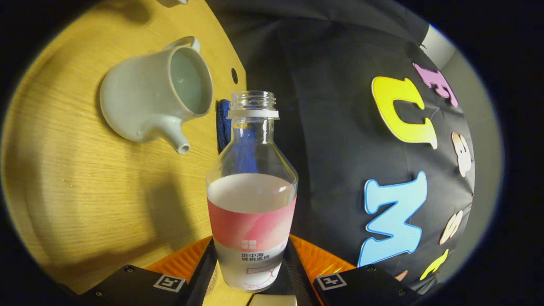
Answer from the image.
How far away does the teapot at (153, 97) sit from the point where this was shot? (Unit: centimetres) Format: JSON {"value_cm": 7.3}
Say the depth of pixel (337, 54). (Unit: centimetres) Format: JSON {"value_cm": 51.3}
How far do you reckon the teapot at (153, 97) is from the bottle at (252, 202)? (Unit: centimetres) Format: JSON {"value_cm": 8.6}
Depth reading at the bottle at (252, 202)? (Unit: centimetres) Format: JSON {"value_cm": 8.2}
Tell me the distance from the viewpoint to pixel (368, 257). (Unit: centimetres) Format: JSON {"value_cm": 39.7}
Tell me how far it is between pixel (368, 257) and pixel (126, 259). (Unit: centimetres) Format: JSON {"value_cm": 63.6}
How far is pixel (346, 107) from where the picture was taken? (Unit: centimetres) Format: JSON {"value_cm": 50.2}
